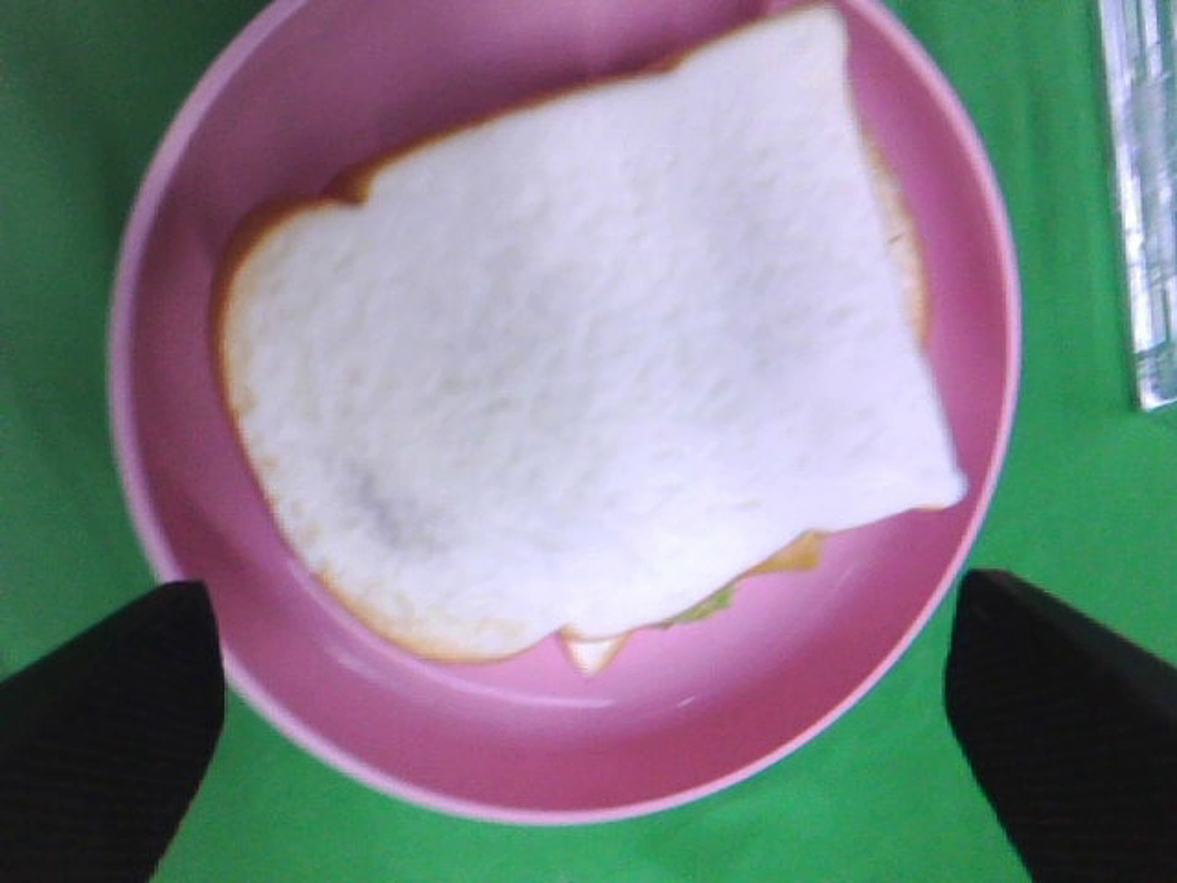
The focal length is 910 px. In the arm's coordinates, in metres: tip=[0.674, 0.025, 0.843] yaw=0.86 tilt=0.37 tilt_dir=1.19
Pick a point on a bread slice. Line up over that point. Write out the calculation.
Bread slice: at (598, 354)
Going straight down, the gripper lands at: (451, 462)
Gap right in the picture ≈ 0.031 m
Gap up in the picture ≈ 0.022 m
Picture right, in the arm's axes = (cos(yaw), sin(yaw)) = (cos(0.86), sin(0.86)) = (0.652, 0.758)
Picture up, in the arm's axes = (-sin(yaw), cos(yaw)) = (-0.758, 0.652)
Move = gap right × picture right + gap up × picture up = 0.031 × (0.652, 0.758) + 0.022 × (-0.758, 0.652) = (0.004, 0.038) m
Target = tip + move = (0.674, 0.025) + (0.004, 0.038) = (0.678, 0.063) m
Distance to move = √(0.004² + 0.038²) = 0.038 m
Lined up already (within 0.02 m)? 0.038 ≥ 0.02, so no
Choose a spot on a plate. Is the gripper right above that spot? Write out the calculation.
Plate: at (324, 83)
Going straight down, the gripper lands at: (451, 462)
Gap right in the picture ≈ -0.021 m
Gap up in the picture ≈ 0.075 m
Picture right, in the arm's axes = (cos(yaw), sin(yaw)) = (cos(0.86), sin(0.86)) = (0.652, 0.758)
Picture up, in the arm's axes = (-sin(yaw), cos(yaw)) = (-0.758, 0.652)
Move = gap right × picture right + gap up × picture up = -0.021 × (0.652, 0.758) + 0.075 × (-0.758, 0.652) = (-0.071, 0.033) m
Target = tip + move = (0.674, 0.025) + (-0.071, 0.033) = (0.603, 0.058) m
Distance to move = √((-0.071)² + 0.033²) = 0.078 m
Lined up (within 0.02 m)? 0.078 ≥ 0.02, so no
